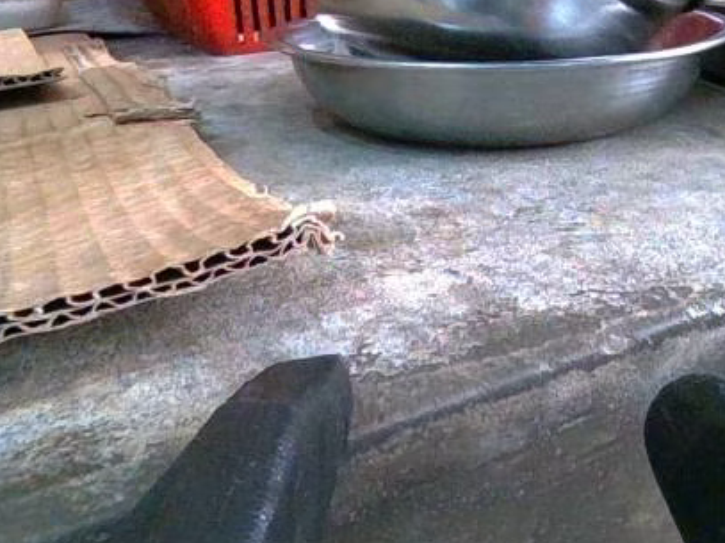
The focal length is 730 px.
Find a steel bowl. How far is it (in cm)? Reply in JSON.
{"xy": [487, 104], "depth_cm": 20.3}
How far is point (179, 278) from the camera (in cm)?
11.6
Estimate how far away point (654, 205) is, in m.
0.18
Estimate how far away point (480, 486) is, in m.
0.12
